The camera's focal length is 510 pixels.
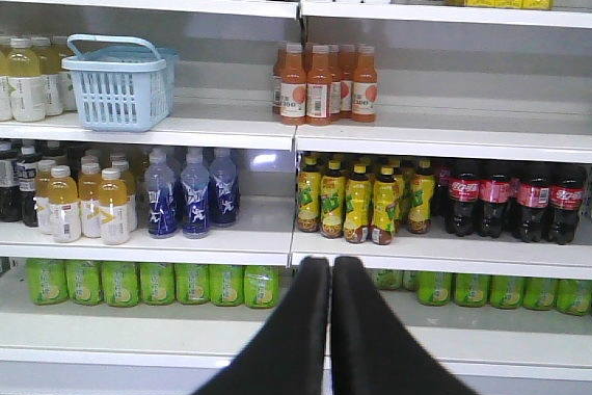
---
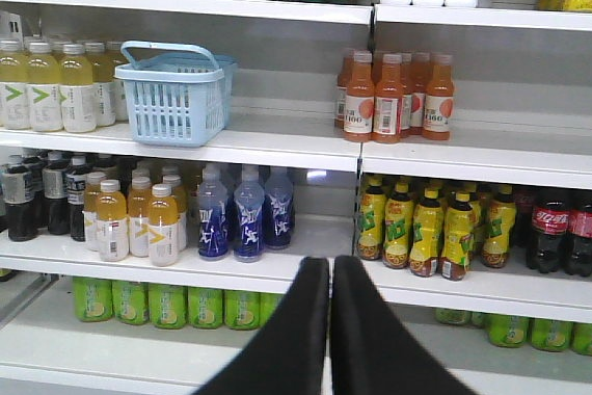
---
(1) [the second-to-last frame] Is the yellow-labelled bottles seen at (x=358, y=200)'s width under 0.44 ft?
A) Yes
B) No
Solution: A)
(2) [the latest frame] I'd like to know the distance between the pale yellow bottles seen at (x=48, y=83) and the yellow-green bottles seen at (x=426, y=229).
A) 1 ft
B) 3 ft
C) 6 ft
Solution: B)
